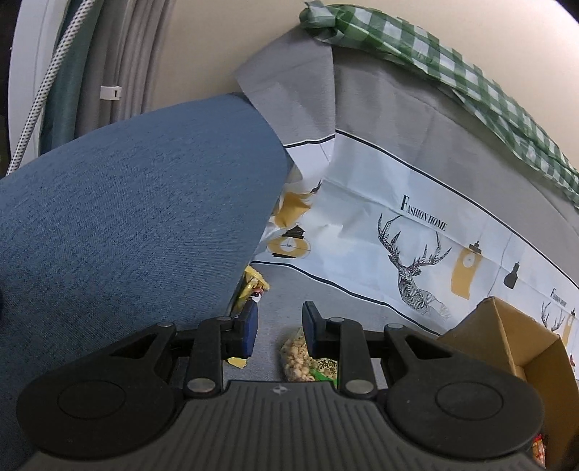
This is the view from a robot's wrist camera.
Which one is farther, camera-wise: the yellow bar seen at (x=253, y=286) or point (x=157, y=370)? The yellow bar seen at (x=253, y=286)
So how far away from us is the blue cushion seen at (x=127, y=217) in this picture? About 12.2 centimeters
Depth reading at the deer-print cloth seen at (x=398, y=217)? About 47.1 centimeters
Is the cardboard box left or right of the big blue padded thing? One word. Right
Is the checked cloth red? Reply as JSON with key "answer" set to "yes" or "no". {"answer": "no"}
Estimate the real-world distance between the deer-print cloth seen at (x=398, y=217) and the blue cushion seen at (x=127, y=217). About 46.0 centimeters
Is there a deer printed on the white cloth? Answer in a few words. Yes, with big antlers.
